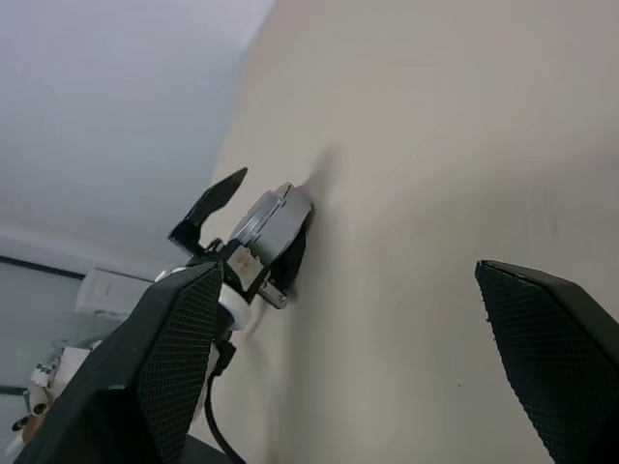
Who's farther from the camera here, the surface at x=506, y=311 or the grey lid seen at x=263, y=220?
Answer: The grey lid seen at x=263, y=220
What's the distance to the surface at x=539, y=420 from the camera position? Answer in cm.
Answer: 7.9 cm
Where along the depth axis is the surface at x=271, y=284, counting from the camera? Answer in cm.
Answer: 31.9 cm
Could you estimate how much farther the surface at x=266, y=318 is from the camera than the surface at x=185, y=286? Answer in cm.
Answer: 27.6 cm
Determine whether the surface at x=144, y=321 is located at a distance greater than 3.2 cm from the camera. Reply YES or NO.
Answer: YES
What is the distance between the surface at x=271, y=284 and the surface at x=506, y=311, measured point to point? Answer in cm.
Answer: 24.4 cm
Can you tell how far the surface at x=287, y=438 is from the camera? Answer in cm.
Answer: 27.3 cm
